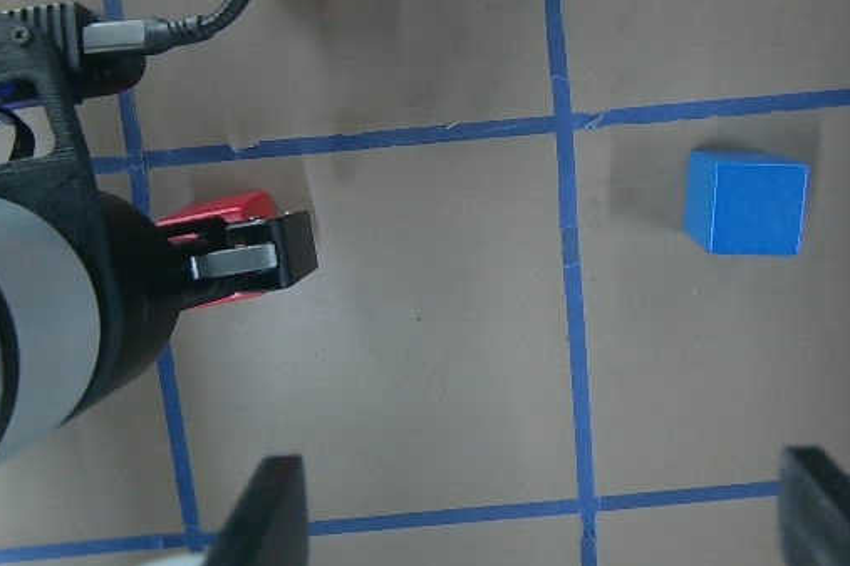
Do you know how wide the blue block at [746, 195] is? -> about 6 cm
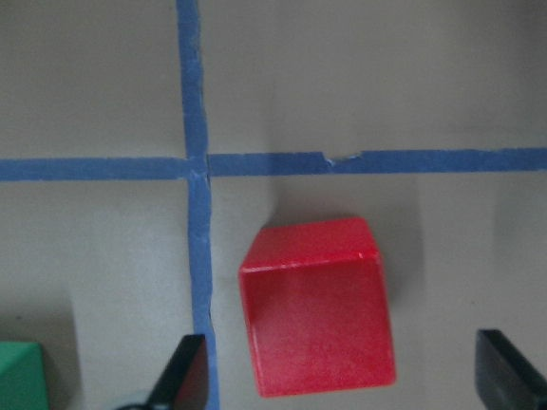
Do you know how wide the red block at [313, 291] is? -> about 5 cm
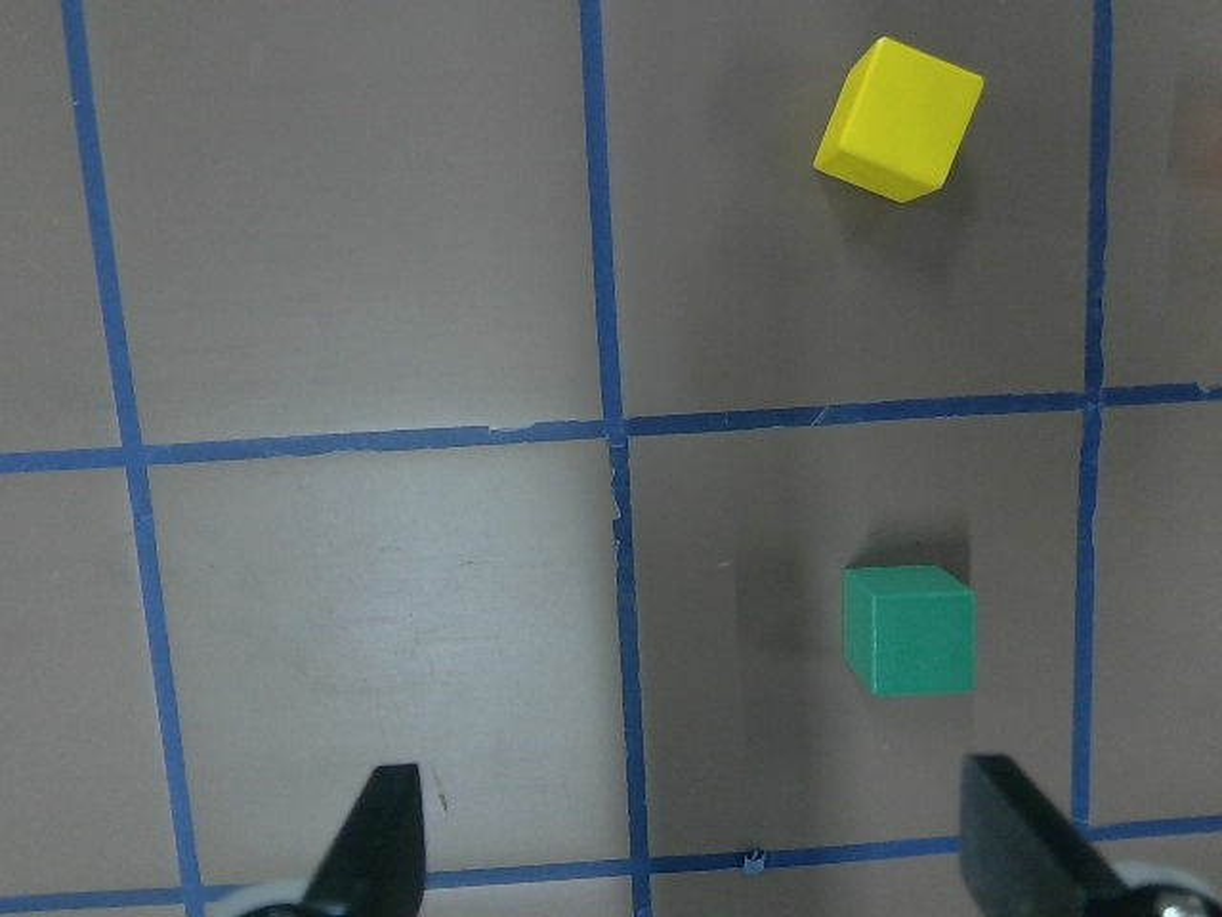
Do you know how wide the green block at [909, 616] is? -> about 6 cm
